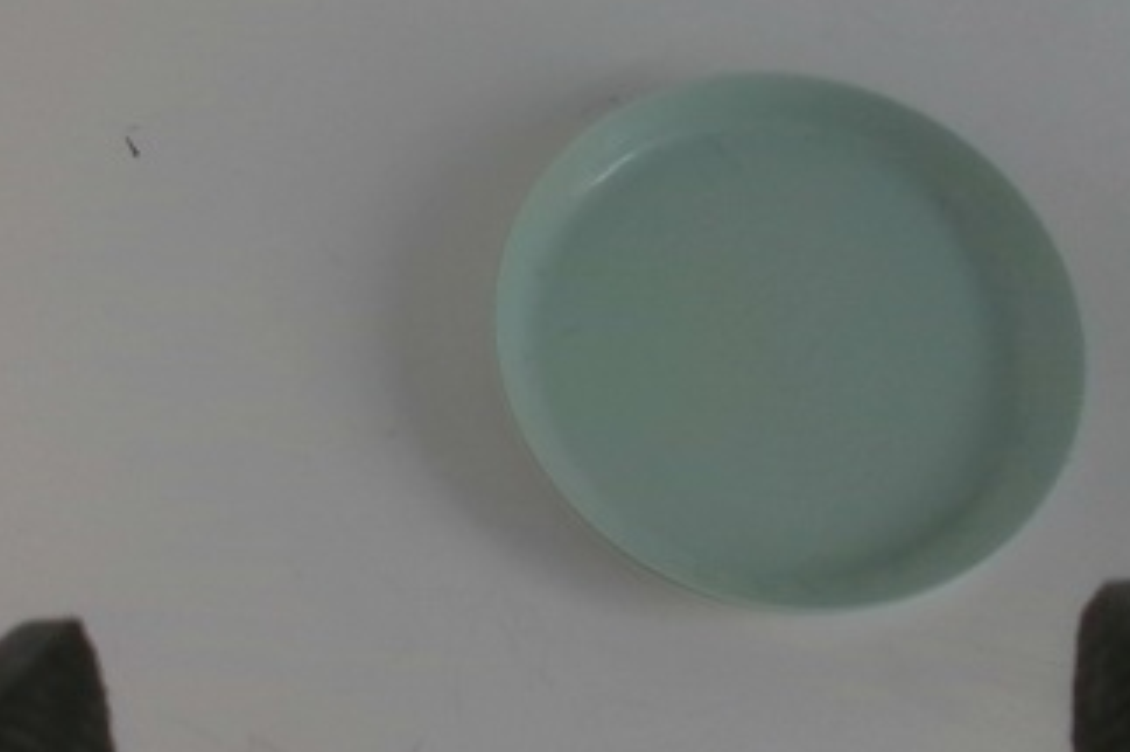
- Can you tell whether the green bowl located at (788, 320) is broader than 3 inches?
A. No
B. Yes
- B.
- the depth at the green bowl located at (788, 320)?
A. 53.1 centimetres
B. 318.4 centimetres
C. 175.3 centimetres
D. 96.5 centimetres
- A.
